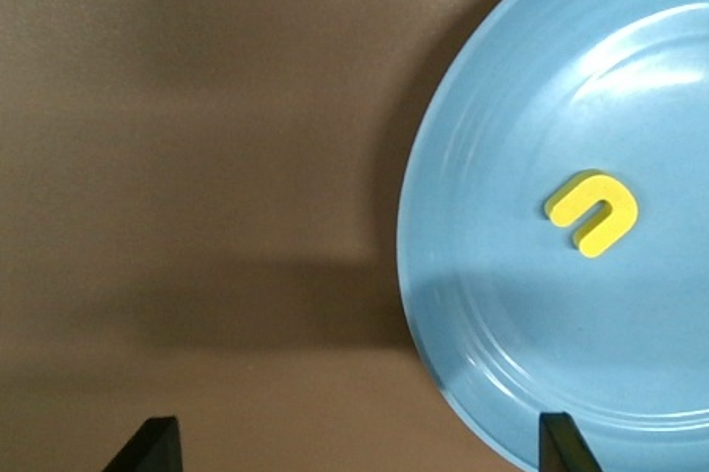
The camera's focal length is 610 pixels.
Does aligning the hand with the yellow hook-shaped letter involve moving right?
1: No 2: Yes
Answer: 2
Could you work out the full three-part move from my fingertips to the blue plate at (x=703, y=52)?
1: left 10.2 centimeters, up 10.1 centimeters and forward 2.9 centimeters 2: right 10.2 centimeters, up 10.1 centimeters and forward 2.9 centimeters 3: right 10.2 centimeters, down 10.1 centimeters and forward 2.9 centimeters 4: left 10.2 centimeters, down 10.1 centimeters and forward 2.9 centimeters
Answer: 2
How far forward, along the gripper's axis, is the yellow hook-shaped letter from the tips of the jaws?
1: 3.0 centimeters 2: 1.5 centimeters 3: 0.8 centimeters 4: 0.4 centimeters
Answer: 1
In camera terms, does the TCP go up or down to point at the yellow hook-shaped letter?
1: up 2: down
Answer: 1
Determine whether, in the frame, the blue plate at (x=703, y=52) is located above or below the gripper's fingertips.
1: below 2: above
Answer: 2
